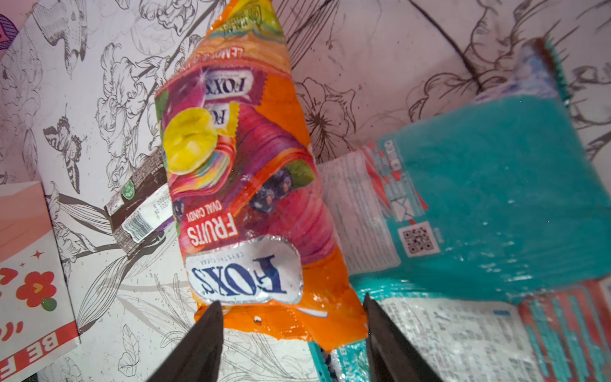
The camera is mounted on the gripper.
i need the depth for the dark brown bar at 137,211 Estimated at 18.6 centimetres.
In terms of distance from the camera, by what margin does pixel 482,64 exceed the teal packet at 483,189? Looks like 2.4 centimetres.
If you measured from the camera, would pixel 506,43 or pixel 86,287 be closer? Pixel 506,43 is closer.
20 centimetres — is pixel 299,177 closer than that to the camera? Yes.
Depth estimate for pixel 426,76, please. Looks like 12.1 centimetres.
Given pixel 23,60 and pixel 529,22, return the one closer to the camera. Pixel 529,22 is nearer the lens.
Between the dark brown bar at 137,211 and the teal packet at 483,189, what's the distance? That's roughly 22.9 centimetres.
